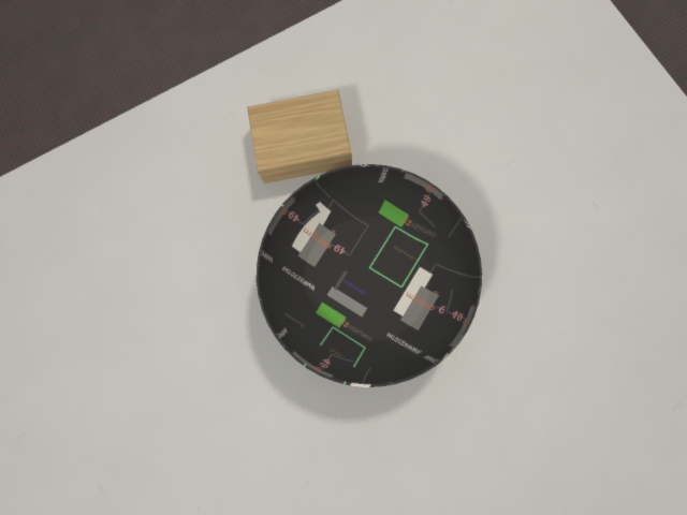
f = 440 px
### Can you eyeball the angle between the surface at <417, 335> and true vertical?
49°.

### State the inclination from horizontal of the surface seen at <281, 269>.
48°.

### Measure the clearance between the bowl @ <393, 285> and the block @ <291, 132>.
17 mm.

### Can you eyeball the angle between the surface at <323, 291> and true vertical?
90°.

